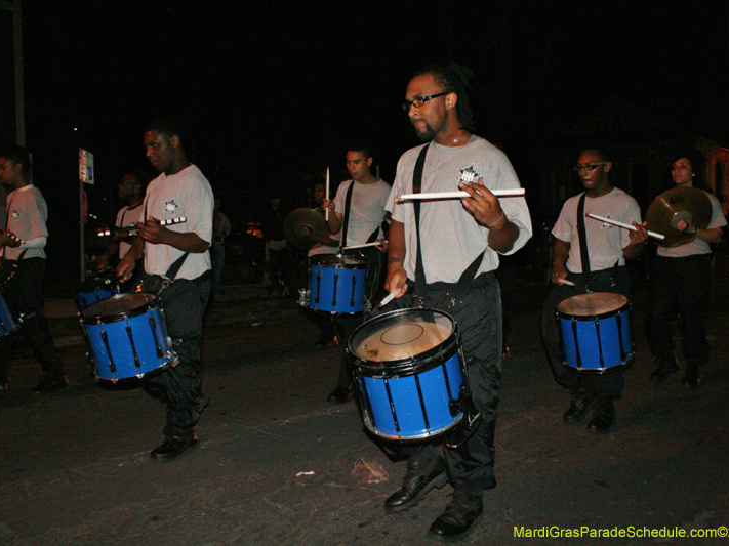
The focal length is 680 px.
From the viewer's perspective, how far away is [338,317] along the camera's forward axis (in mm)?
5849

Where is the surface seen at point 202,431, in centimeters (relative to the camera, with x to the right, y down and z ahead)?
(-123, 121, 513)

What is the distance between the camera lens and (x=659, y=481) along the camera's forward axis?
13.4 feet

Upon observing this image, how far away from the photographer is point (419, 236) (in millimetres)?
3512

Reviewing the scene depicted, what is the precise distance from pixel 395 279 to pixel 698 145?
1598 inches

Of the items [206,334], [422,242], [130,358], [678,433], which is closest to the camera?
[422,242]

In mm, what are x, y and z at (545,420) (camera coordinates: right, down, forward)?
(1428, 1162, 5335)

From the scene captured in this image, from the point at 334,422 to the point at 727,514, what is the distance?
9.00ft

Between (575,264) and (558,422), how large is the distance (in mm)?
1274

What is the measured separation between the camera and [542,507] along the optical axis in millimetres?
3744

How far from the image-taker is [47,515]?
12.2 feet

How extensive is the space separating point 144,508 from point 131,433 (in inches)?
55.7

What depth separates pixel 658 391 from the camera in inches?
246

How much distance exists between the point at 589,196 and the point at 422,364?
321 centimetres

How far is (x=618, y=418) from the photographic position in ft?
17.8

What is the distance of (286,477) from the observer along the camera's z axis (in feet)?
13.7

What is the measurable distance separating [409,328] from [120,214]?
5.66 meters

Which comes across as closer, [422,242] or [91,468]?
[422,242]

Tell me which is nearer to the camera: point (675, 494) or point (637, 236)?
point (675, 494)

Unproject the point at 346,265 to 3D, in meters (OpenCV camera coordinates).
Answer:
(-0.16, -0.06, 5.80)

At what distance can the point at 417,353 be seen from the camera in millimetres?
3031

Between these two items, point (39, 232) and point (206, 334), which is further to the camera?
point (206, 334)

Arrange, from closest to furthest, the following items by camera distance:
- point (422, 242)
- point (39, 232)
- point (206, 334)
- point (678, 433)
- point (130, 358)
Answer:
point (422, 242) → point (130, 358) → point (678, 433) → point (39, 232) → point (206, 334)
